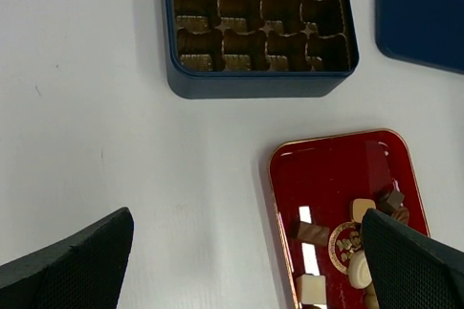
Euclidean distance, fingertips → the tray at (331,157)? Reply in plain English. The tray at (331,157) is 27 centimeters away.
